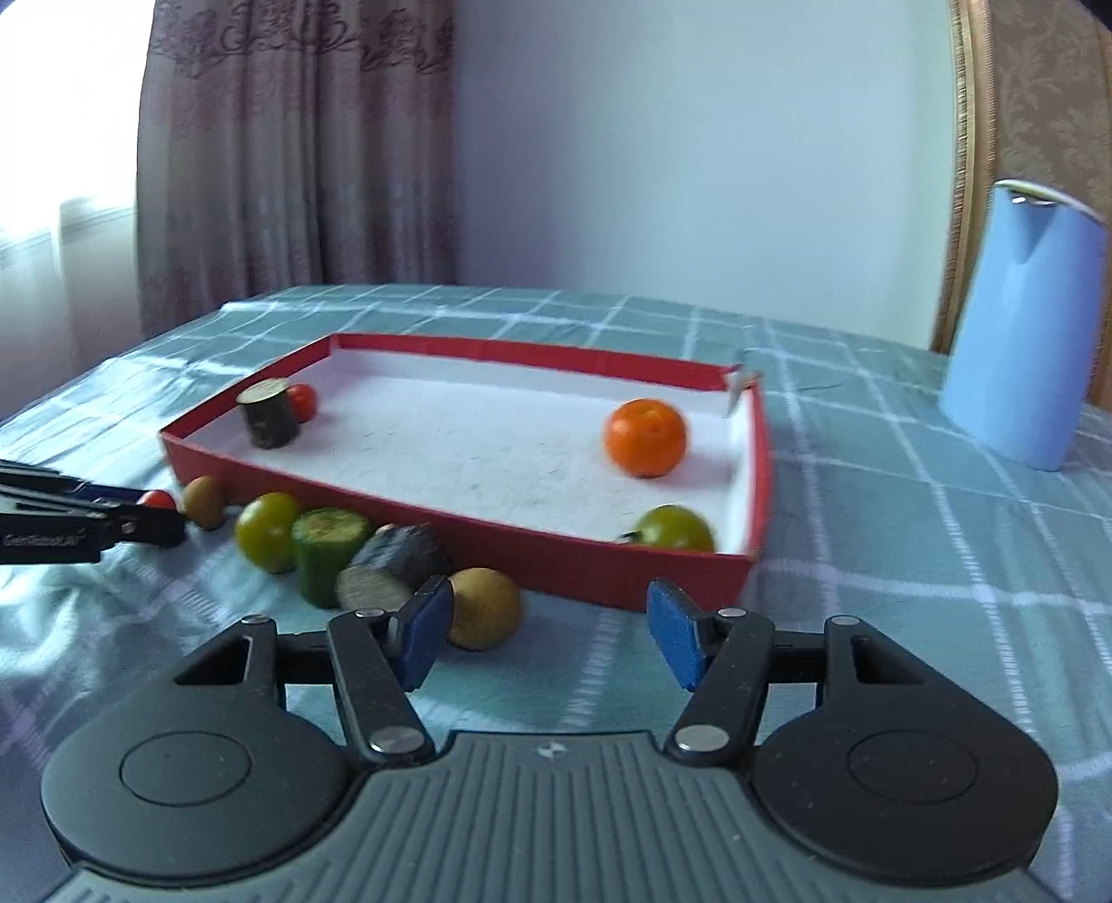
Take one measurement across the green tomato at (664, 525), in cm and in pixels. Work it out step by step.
True span ~ 2.9 cm
Endpoints: (636, 523), (712, 531)
Span in the image = sqrt((712 - 636)**2 + (531 - 523)**2) = 76 px
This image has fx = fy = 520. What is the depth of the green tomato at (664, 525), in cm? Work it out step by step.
Depth = focal length * true span / span in the image = 520 * 2.9 / 76 = 19.8 cm
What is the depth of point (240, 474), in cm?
21.8
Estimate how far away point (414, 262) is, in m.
1.321
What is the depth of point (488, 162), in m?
1.218
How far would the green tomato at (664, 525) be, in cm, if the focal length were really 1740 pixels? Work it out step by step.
Depth = focal length * true span / span in the image = 1740 * 2.9 / 76 = 66.4 cm
